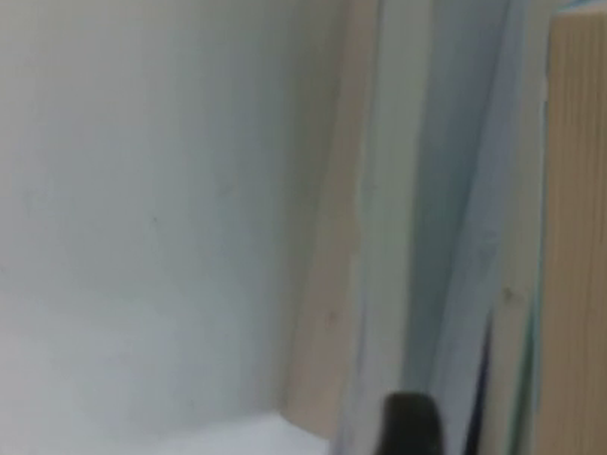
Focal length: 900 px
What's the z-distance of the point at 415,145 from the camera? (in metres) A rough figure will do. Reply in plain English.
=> The distance between the lens and the point at 415,145 is 0.23 m.
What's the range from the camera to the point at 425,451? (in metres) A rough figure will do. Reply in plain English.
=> From the viewpoint of this photo, the point at 425,451 is 0.09 m away.
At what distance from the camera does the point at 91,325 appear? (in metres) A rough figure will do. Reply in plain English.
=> The point at 91,325 appears at a camera distance of 0.24 m.
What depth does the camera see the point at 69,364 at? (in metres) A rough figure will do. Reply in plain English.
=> Looking through the camera, the point at 69,364 is about 0.24 m away.
